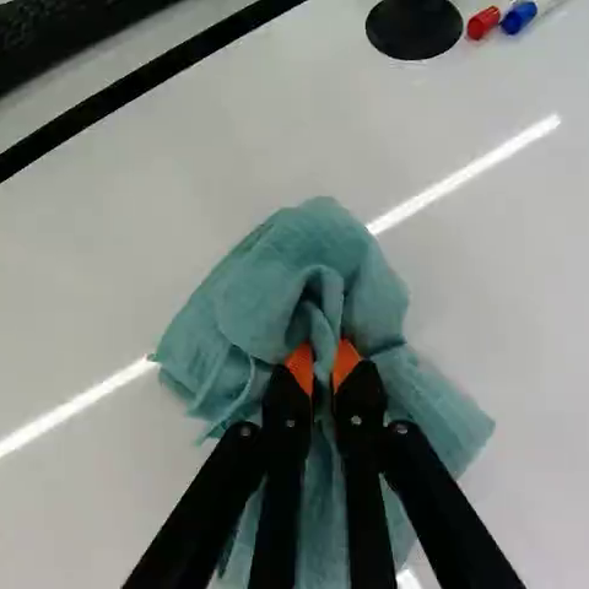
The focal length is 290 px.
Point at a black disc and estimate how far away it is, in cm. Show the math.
Pixel: (414, 28)
Opposite edges: (366, 30), (463, 30)
Size in pixels = 463 − 366 = 97 px
True size ≈ 9.0 cm
Distance = focal length × true size / size in pixels = 290 × 9.0 / 97 = 26.9 cm
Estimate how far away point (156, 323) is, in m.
0.230
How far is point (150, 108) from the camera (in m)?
0.282
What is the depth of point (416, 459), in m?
0.110
